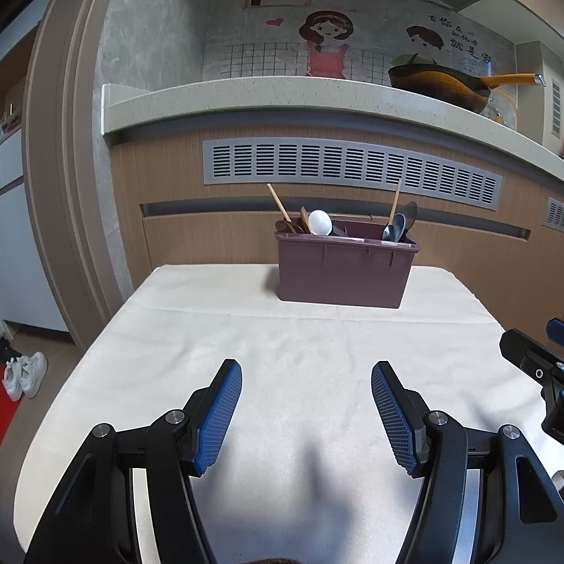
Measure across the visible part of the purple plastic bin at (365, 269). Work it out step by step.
Actual span: about 17.9 cm
Opposite edges: (278, 258), (410, 267)
Apparent span = sqrt((410 - 278)^2 + (267 - 258)^2) = 132 px
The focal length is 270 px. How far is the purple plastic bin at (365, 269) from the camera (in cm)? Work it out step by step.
Distance from the camera = focal length * actual span / apparent span = 270 * 17.9 / 132 = 36.6 cm
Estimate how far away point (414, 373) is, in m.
0.28
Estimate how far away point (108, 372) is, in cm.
23.5
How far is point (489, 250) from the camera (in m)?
0.51
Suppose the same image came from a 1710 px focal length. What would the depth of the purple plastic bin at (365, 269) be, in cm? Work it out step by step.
Distance from the camera = focal length * actual span / apparent span = 1710 * 17.9 / 132 = 231.9 cm
